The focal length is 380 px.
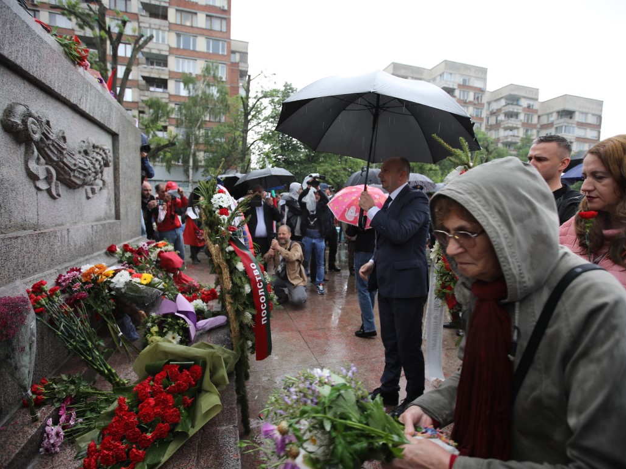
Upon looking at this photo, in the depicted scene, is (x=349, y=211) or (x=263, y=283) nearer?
(x=263, y=283)

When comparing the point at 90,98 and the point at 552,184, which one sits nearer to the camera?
the point at 552,184

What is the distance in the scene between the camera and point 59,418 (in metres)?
2.54

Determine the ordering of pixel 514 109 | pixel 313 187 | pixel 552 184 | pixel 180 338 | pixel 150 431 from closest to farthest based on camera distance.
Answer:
pixel 150 431 < pixel 552 184 < pixel 180 338 < pixel 313 187 < pixel 514 109

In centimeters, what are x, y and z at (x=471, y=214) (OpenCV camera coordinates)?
(54, -7, 128)

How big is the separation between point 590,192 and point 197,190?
9.57 ft

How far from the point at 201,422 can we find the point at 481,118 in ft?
235

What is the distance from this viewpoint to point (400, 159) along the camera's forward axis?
3423 mm

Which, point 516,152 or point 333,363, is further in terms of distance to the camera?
point 516,152

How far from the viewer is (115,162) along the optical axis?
6239 mm

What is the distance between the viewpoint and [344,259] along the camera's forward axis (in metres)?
12.4

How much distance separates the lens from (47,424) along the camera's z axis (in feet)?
7.91

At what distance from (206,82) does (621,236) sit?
36681 mm

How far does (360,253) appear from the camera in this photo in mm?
5537

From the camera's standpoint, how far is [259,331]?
3.14 meters

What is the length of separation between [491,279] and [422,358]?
7.50 feet

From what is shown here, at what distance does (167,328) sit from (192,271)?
5597 mm

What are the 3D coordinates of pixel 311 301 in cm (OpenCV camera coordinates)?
(-3, 127, 714)

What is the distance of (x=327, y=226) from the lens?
8.17 metres

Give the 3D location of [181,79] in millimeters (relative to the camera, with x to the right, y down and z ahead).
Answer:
(-15355, -18135, 43700)

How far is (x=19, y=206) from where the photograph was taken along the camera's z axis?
3.18 meters

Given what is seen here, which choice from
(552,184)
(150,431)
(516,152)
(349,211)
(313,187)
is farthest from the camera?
(516,152)

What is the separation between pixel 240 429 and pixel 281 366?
112cm
